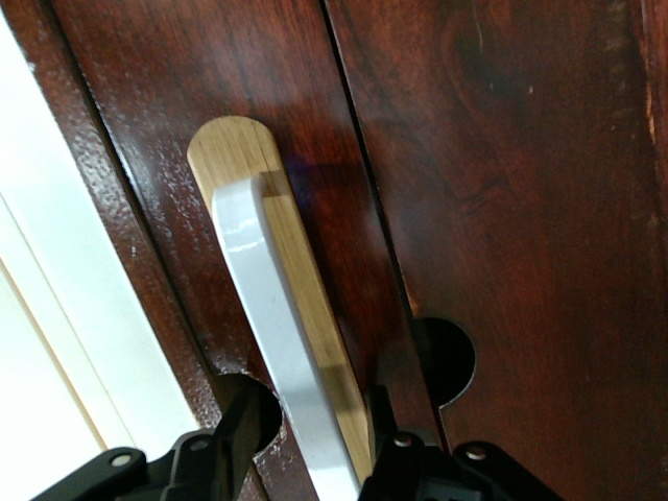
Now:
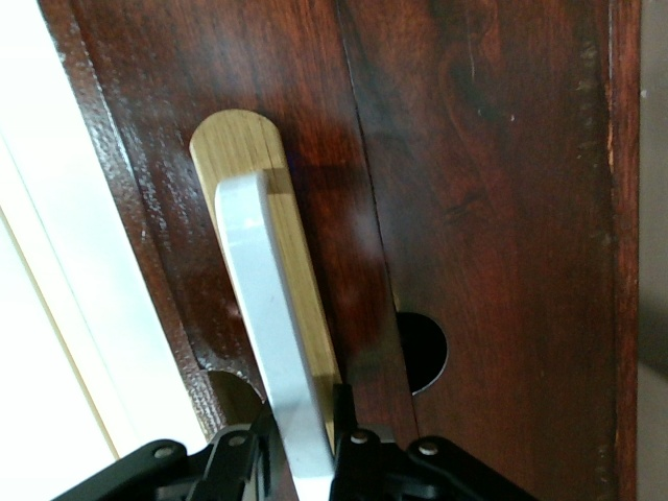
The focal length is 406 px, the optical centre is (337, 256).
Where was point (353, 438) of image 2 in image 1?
on the gripper
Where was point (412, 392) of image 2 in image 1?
[438, 405]
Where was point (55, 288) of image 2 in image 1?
[48, 313]
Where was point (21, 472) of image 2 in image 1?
out of view
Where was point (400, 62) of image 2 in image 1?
[396, 38]
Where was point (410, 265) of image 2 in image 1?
[426, 265]
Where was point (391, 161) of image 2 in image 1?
[396, 150]
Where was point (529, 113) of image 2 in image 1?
[550, 82]
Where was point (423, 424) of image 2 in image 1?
[453, 438]
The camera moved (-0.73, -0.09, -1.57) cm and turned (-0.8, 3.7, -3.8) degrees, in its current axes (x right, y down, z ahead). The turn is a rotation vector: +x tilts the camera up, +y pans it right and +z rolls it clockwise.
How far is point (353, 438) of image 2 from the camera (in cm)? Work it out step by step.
In image 1: it moves with the camera, so can't triangulate
Estimated depth ≈ 11.4 cm
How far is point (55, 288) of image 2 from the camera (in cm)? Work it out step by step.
In image 1: (48, 313)
Lens distortion: small
Without the rotation = (48, 313) rotated by (0.8, -3.7, 3.8) degrees = (4, 289)
Disparity in x = 4 - 55 = -51 px
Pixels from centre = 4 - 337 = -333 px
Depth = (focal length · move right - pixels from centre · move ahead) / disparity = (406 · (-0.73) - (-333) · (-1.57)) / (-51) = (-296.38 - 522.81) / (-51) = -819.19 / (-51) = 16.1 cm
